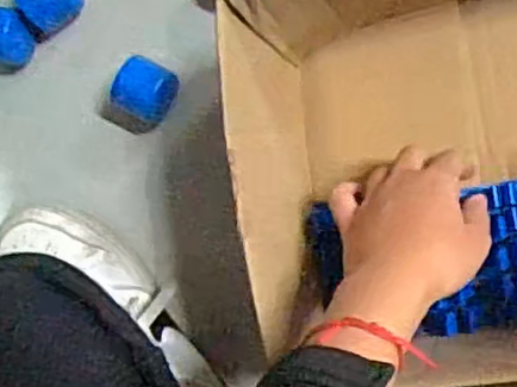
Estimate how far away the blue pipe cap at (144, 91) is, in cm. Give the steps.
Edges: (113, 77), (171, 108)
Real size ≈ 4.5 cm
Size in pixels = √((171 - 113)² + (108 - 77)²) = 66 px
Focal length ≈ 750 px
Distance = focal length · real size / size in pixels = 750 · 4.5 / 66 = 51.1 cm
